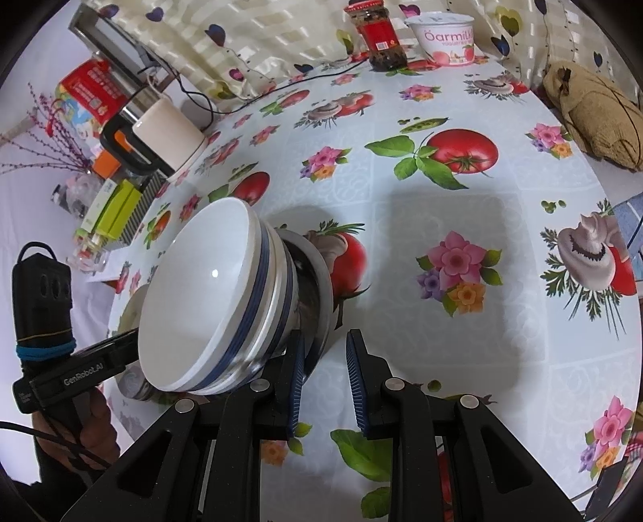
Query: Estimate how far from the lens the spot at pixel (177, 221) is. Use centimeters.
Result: 36.4 centimeters
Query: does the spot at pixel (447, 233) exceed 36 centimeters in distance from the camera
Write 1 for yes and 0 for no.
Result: 0
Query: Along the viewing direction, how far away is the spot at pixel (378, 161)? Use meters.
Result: 0.211 meters
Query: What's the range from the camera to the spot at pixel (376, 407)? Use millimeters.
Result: 72 millimeters
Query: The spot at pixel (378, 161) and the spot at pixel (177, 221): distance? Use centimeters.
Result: 33.7 centimeters
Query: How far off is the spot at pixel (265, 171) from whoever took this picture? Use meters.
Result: 0.291 meters
